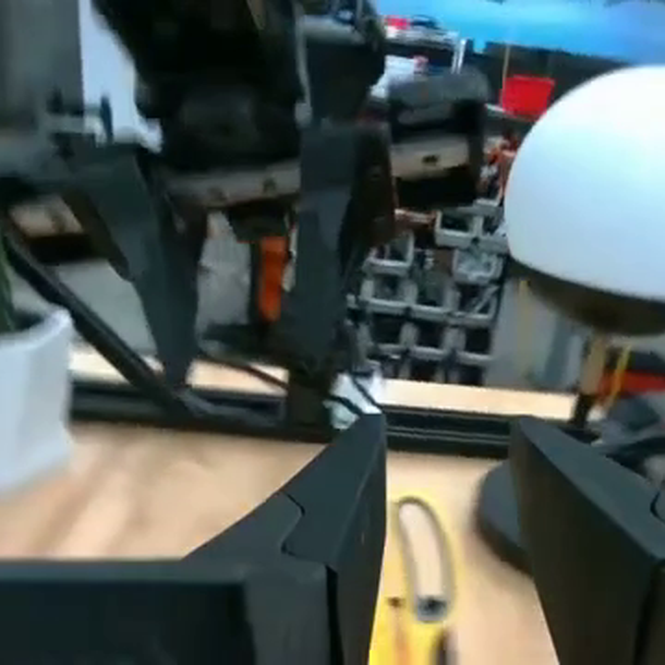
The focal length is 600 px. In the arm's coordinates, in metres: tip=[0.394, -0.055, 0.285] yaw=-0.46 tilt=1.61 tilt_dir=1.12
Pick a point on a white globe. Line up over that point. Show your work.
White globe: at (647, 185)
Where the gripper would land: below the picture
Offset right in the picture ≈ 0.155 m
Offset up in the picture ≈ 0.305 m
Picture right, in the arm's axes = (cos(yaw), sin(yaw)) = (cos(-0.46), sin(-0.46)) = (0.896, -0.444)
Picture up, in the arm's axes = (-sin(yaw), cos(yaw)) = (0.444, 0.896)
Move = offset right × picture right + offset up × picture up = 0.155 × (0.896, -0.444) + 0.305 × (0.444, 0.896) = (0.274, 0.204) m
Target = tip + move = (0.394, -0.055) + (0.274, 0.204) = (0.668, 0.149) m
Distance to move = √(0.274² + 0.204²) = 0.342 m
Lined up before the move (within 0.02 m)? 0.342 ≥ 0.02, so no
